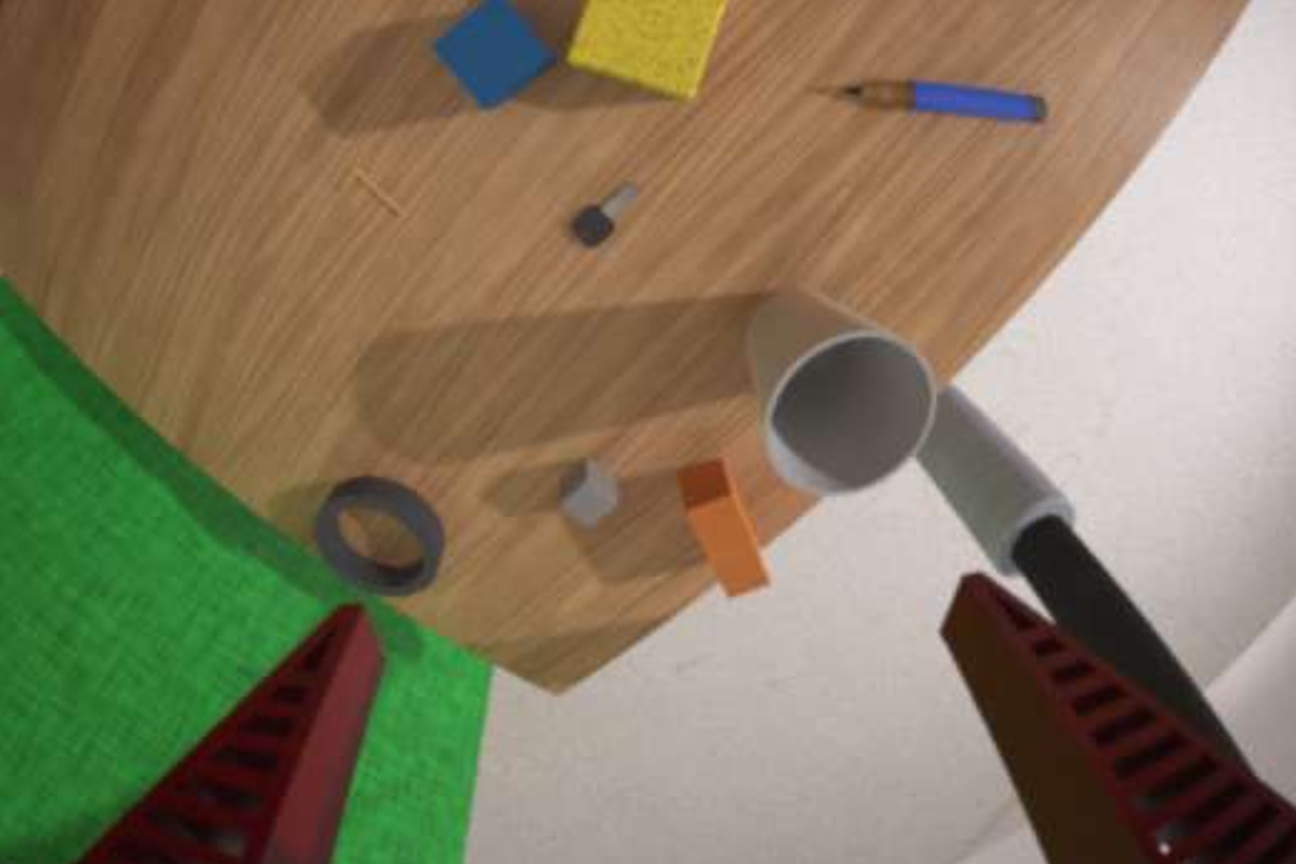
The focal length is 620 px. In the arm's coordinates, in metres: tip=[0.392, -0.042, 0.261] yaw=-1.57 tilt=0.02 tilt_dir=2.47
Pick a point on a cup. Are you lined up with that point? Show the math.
Cup: at (835, 395)
Going straight down, the gripper lands at: (626, 243)
Error right in the image ≈ 0.124 m
Error up in the image ≈ -0.084 m
Image right, in the arm's axes = (cos(yaw), sin(yaw)) = (cos(-1.57), sin(-1.57)) = (0.001, -1.000)
Image up, in the arm's axes = (-sin(yaw), cos(yaw)) = (1.000, 0.001)
Move = error right · image right + error up · image up = 0.124 · (0.001, -1.000) + (-0.084) · (1.000, 0.001) = (-0.084, -0.124) m
Target = tip + move = (0.392, -0.042) + (-0.084, -0.124) = (0.308, -0.166) m
Distance to move = √((-0.084)² + (-0.124)²) = 0.150 m
Lined up (within 0.02 m)? 0.150 ≥ 0.02, so no
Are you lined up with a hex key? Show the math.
Hex key: at (373, 188)
Going straight down, the gripper lands at: (626, 243)
Error right in the image ≈ -0.146 m
Error up in the image ≈ 0.041 m
Image right, in the arm's axes = (cos(yaw), sin(yaw)) = (cos(-1.57), sin(-1.57)) = (0.001, -1.000)
Image up, in the arm's axes = (-sin(yaw), cos(yaw)) = (1.000, 0.001)
Move = error right · image right + error up · image up = -0.146 · (0.001, -1.000) + 0.041 · (1.000, 0.001) = (0.041, 0.146) m
Target = tip + move = (0.392, -0.042) + (0.041, 0.146) = (0.433, 0.104) m
Distance to move = √(0.041² + 0.146²) = 0.152 m
Lined up (within 0.02 m)? 0.152 ≥ 0.02, so no
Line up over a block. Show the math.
Block: at (493, 53)
Going straight down, the gripper lands at: (626, 243)
Error right in the image ≈ -0.063 m
Error up in the image ≈ 0.108 m
Image right, in the arm's axes = (cos(yaw), sin(yaw)) = (cos(-1.57), sin(-1.57)) = (0.001, -1.000)
Image up, in the arm's axes = (-sin(yaw), cos(yaw)) = (1.000, 0.001)
Move = error right · image right + error up · image up = -0.063 · (0.001, -1.000) + 0.108 · (1.000, 0.001) = (0.108, 0.063) m
Target = tip + move = (0.392, -0.042) + (0.108, 0.063) = (0.500, 0.021) m
Distance to move = √(0.108² + 0.063²) = 0.125 m
Lined up before moving (within 0.02 m)? 0.125 ≥ 0.02, so no
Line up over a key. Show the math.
Key: at (603, 218)
Going straight down, the gripper lands at: (626, 243)
Error right in the image ≈ -0.013 m
Error up in the image ≈ 0.016 m
Image right, in the arm's axes = (cos(yaw), sin(yaw)) = (cos(-1.57), sin(-1.57)) = (0.001, -1.000)
Image up, in the arm's axes = (-sin(yaw), cos(yaw)) = (1.000, 0.001)
Move = error right · image right + error up · image up = -0.013 · (0.001, -1.000) + 0.016 · (1.000, 0.001) = (0.016, 0.013) m
Target = tip + move = (0.392, -0.042) + (0.016, 0.013) = (0.408, -0.029) m
Distance to move = √(0.016² + 0.013²) = 0.021 m
Lined up before moving (within 0.02 m)? 0.021 ≥ 0.02, so no
